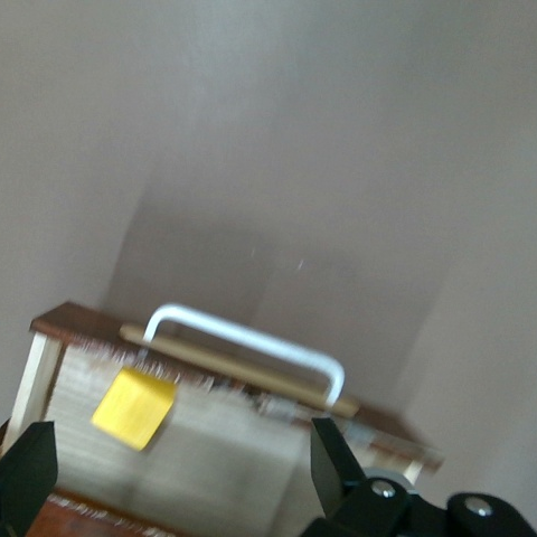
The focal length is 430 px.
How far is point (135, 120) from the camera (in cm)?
46.5
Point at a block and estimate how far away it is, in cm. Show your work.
Pixel: (134, 408)
Endpoints: (109, 389), (162, 421)
Apparent size = sqrt((162 - 109)**2 + (421 - 389)**2) = 62 px
Physical size ~ 5.0 cm
Distance = focal length * physical size / apparent size = 430 * 5.0 / 62 = 34.7 cm
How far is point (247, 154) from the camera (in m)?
0.468
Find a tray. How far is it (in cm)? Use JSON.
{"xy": [220, 448], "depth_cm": 40.0}
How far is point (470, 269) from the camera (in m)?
0.480
